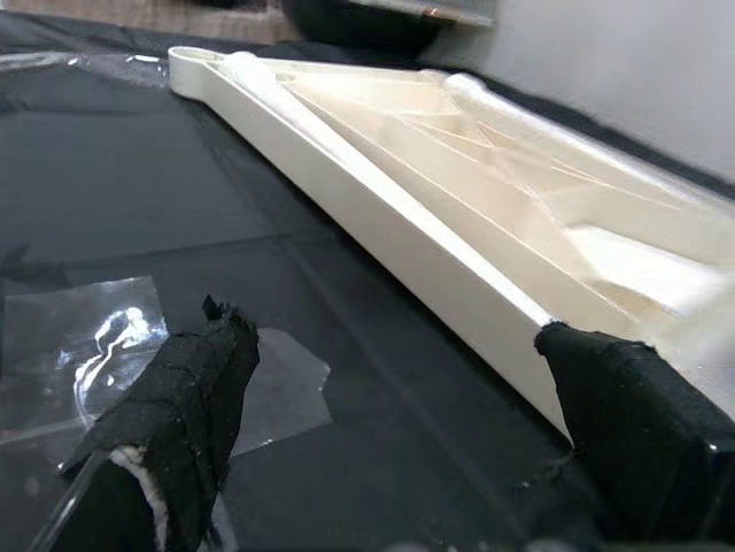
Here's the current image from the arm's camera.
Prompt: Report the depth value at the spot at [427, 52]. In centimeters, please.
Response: approx. 85 cm

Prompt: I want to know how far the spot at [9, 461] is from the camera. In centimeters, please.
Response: approx. 12 cm

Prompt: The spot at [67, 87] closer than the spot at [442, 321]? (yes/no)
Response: no

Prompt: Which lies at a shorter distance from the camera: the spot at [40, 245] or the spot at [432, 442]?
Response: the spot at [432, 442]

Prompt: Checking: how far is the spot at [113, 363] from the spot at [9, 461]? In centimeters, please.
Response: approx. 4 cm

